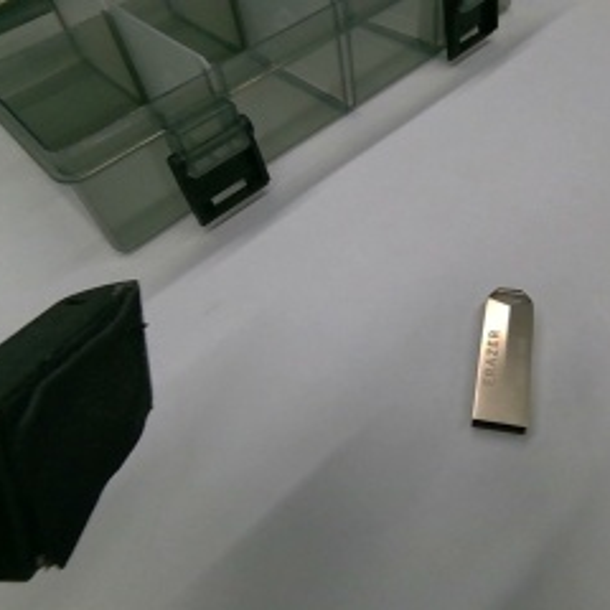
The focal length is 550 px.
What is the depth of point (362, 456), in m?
0.125
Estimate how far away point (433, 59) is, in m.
0.220
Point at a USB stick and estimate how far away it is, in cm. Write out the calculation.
Position in the image: (504, 359)
Opposite edges: (479, 356), (530, 361)
Apparent size = √((530 − 479)² + (361 − 356)²) = 51 px
Real size ≈ 1.2 cm
Distance = focal length × real size / apparent size = 550 × 1.2 / 51 = 12.9 cm
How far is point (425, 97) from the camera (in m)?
0.205
